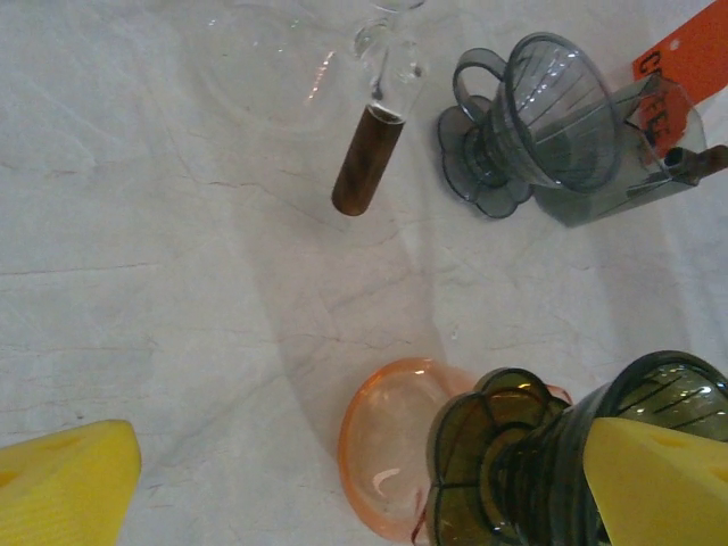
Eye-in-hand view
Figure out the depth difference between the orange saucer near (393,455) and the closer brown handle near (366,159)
by 4.9 cm

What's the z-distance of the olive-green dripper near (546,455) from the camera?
Somewhere near 14.1 cm.

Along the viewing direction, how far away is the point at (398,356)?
Its depth is about 28.4 cm.

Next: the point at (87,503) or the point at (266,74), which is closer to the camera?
That's the point at (87,503).

